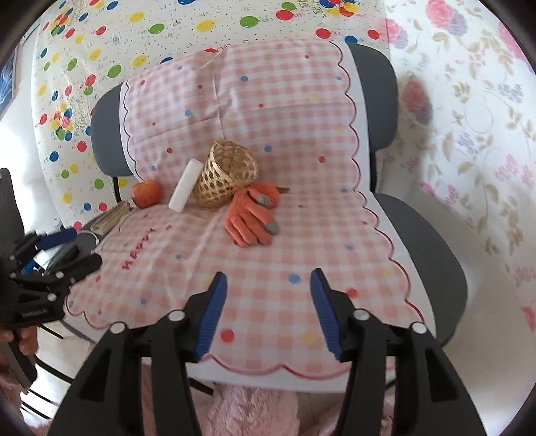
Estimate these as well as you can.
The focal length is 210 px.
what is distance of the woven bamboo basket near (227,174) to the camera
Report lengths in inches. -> around 12.9 in
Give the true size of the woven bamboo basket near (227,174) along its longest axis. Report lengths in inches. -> around 5.2 in
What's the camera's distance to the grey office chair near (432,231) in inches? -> around 10.9 in
